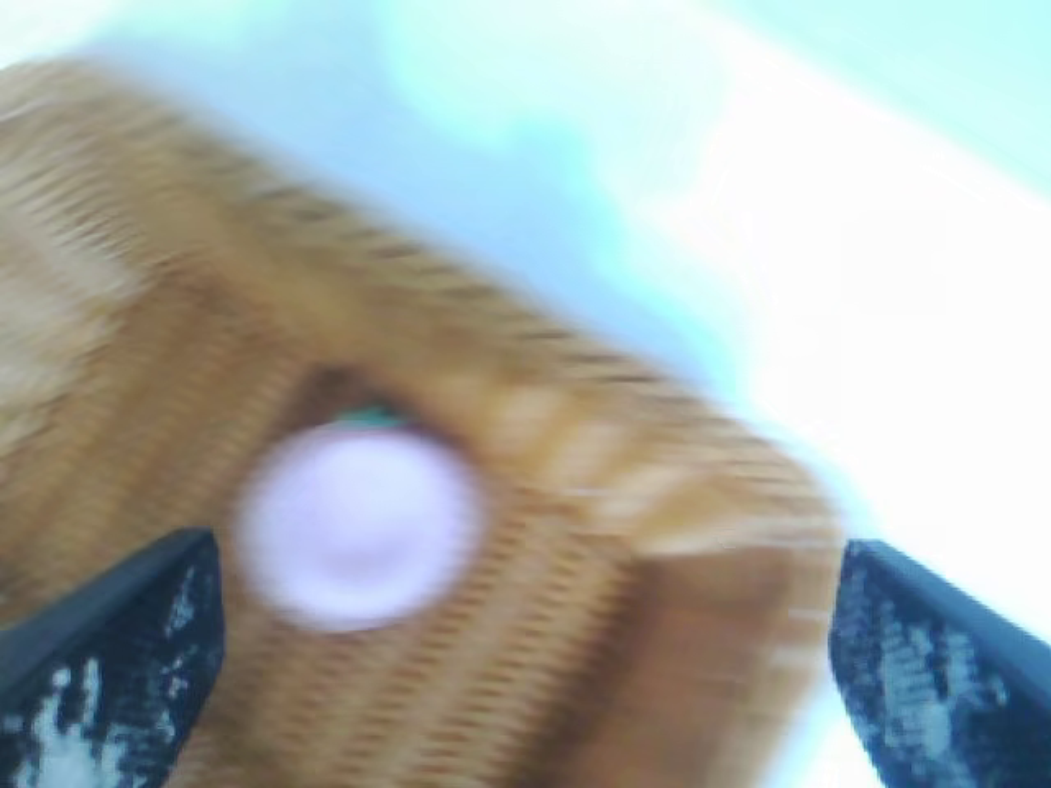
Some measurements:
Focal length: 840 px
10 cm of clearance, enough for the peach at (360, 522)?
yes
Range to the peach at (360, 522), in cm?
I'd say 26.0 cm.
